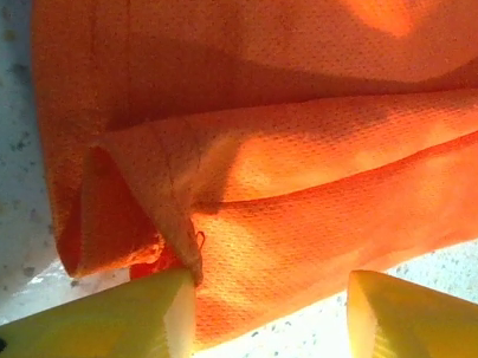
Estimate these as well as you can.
The distance from the fingertips to the cloth at (325, 60) is 63 mm.
